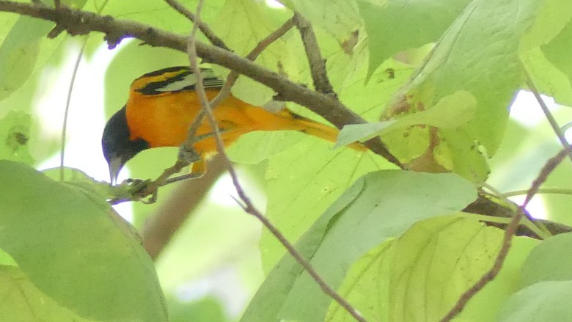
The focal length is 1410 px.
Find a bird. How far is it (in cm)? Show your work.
Position in the image: (178, 110)
Opposite edges: (104, 126), (360, 144)
Span in the image = √((360 - 104)² + (144 - 126)²) = 257 px
True span ≈ 16.0 cm
Depth = focal length × true span / span in the image = 1410 × 16.0 / 257 = 87.8 cm
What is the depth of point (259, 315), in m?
0.48
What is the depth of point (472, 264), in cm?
50.4
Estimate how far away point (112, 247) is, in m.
0.47
